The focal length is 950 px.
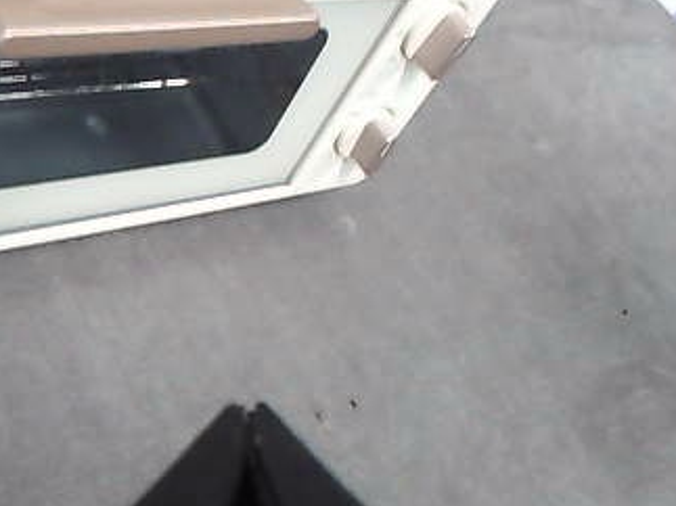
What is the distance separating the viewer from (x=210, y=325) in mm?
501

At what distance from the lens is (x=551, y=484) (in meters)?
0.547

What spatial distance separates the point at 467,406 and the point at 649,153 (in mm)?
359

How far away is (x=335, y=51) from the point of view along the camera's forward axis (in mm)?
448

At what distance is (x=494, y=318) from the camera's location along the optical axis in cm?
60.8

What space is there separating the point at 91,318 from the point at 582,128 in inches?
18.62

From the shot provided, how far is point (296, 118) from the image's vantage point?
484 mm

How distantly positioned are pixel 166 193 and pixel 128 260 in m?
0.046

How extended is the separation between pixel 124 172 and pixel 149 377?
0.102 meters

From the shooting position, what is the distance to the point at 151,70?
409 millimetres

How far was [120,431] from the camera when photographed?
43.9 cm

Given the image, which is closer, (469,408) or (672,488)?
(469,408)

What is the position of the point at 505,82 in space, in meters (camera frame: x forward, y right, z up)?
(0.781, 0.134, 0.137)

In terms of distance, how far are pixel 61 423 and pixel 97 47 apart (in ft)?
0.621

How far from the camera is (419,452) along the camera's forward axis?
0.517 m

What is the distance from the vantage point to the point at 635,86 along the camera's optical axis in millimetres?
872

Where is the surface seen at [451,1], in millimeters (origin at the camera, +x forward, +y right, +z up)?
(460, 53, 120)

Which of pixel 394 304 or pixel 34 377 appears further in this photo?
pixel 394 304

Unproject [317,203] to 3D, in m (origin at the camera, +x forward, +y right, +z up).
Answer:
(0.595, -0.013, 0.031)

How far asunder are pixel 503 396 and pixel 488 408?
0.053 ft

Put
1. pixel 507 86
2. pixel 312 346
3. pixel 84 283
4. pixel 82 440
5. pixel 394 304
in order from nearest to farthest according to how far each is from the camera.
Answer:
1. pixel 82 440
2. pixel 84 283
3. pixel 312 346
4. pixel 394 304
5. pixel 507 86

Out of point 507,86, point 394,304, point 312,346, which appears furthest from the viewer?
point 507,86
